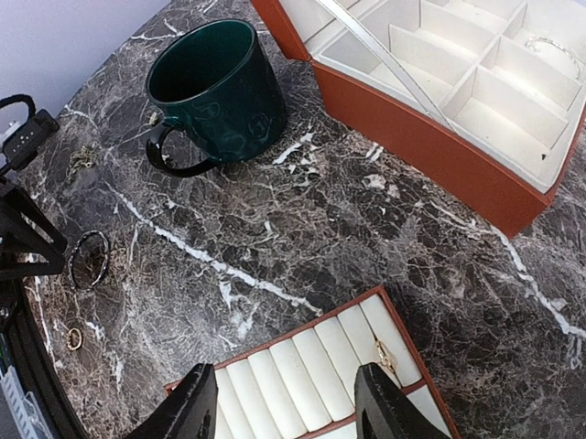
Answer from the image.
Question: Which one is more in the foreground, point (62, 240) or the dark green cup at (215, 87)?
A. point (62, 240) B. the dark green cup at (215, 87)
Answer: B

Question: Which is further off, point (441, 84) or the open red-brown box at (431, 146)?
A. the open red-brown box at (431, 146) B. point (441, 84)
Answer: B

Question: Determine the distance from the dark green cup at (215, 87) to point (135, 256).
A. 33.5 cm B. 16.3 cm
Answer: B

